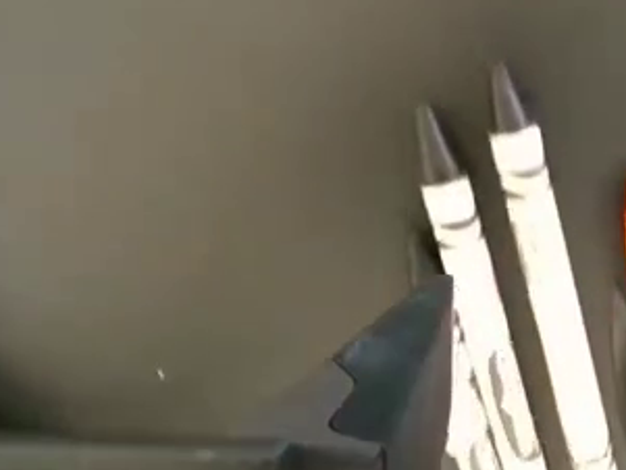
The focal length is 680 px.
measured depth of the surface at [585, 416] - 0.127 meters.
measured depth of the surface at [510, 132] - 0.111 meters.
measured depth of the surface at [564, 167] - 0.114 meters.
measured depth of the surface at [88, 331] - 0.153 meters.
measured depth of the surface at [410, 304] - 0.093 meters.
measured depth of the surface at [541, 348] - 0.129 meters.
